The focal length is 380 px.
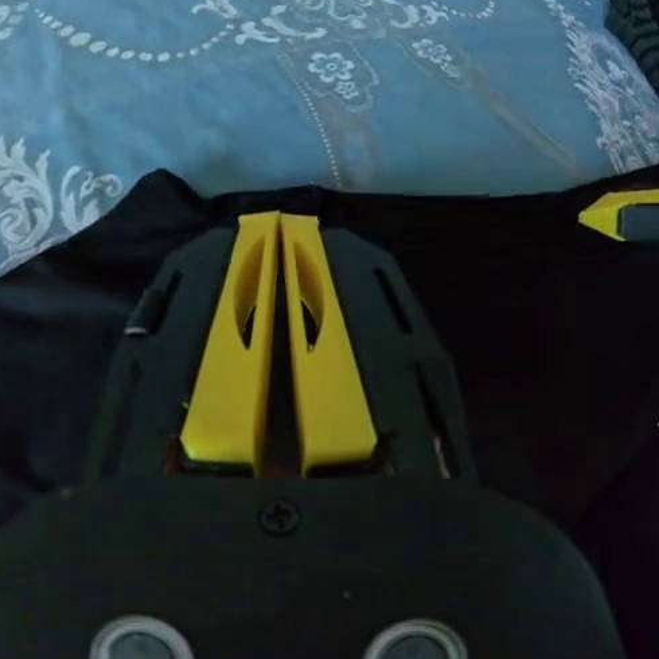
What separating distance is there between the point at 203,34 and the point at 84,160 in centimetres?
19.3

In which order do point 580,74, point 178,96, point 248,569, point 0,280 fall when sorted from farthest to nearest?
point 580,74 → point 178,96 → point 0,280 → point 248,569

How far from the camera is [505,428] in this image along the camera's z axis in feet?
0.947

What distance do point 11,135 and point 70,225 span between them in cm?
12.9

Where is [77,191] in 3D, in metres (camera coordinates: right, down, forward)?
(-0.211, -0.106, 0.255)

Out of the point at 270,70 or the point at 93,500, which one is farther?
the point at 270,70

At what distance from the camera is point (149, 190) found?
24.7 centimetres

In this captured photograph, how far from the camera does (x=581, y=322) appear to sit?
0.317m

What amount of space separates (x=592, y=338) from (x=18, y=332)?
479 millimetres

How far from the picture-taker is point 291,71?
0.318 m

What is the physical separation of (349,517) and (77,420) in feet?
0.793

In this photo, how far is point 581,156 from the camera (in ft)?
1.307

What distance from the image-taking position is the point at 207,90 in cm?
29.4

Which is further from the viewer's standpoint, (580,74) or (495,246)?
(580,74)

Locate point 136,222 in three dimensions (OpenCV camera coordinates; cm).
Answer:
(-14.1, -7.3, 24.4)

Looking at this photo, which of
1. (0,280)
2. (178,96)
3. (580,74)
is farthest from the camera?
(580,74)

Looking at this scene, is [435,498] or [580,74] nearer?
[435,498]

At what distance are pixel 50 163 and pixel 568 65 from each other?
2.343 ft

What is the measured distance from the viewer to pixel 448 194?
1.117 ft

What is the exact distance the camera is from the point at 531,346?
0.302 metres

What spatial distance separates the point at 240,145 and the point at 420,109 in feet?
0.650

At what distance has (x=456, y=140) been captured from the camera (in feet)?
1.155

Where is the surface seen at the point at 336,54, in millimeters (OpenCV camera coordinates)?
(15, -291, 334)
